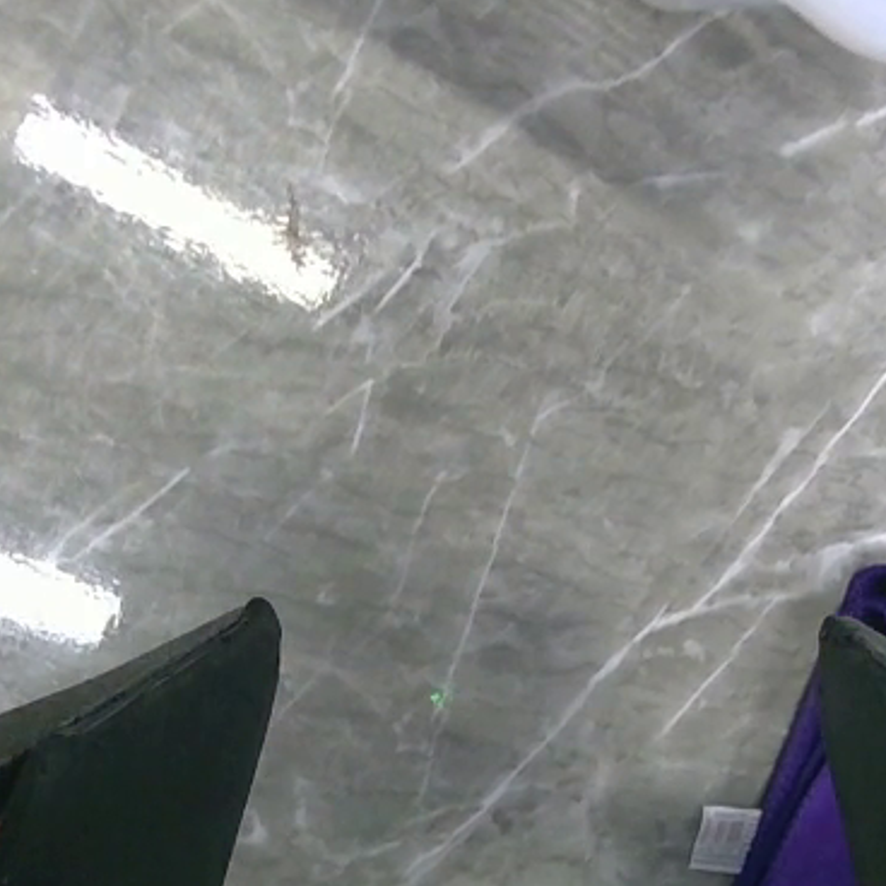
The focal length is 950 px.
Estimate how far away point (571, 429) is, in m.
0.28
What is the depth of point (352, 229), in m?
0.25
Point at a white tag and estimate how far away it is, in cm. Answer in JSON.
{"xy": [725, 829], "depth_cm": 31.2}
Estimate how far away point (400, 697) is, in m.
0.27
